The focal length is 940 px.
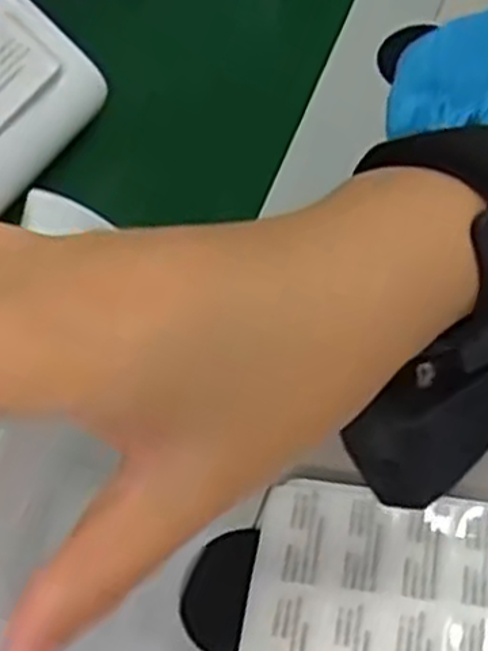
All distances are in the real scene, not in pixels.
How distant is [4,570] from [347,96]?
35.5 centimetres

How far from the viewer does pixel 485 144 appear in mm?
209

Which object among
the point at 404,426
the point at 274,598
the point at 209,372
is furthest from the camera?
the point at 274,598

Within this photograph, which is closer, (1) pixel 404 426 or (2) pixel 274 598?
(1) pixel 404 426

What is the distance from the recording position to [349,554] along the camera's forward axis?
0.937 feet

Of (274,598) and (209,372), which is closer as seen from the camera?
(209,372)

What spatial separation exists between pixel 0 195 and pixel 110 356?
0.20 meters

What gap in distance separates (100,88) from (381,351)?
22.2 cm

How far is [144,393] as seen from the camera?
16.7cm

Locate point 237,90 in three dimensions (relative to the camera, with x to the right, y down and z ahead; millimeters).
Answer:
(-4, -208, 833)

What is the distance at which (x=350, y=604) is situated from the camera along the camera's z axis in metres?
0.28

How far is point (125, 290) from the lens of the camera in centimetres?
16.9

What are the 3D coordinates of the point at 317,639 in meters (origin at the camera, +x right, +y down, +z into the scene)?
(0.022, 0.090, 0.275)

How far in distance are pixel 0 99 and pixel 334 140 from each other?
22.2cm

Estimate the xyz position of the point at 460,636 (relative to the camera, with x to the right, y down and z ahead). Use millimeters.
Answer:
(63, 90, 270)

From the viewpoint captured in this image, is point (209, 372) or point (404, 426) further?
point (404, 426)

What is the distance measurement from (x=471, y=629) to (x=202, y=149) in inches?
26.37

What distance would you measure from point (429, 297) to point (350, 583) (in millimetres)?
117

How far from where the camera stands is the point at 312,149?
52.7 centimetres

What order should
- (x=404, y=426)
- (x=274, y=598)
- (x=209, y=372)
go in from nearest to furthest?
(x=209, y=372), (x=404, y=426), (x=274, y=598)

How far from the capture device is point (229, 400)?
0.581 feet

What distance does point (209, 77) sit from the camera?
82.8 centimetres

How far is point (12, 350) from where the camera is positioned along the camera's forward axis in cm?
15.6
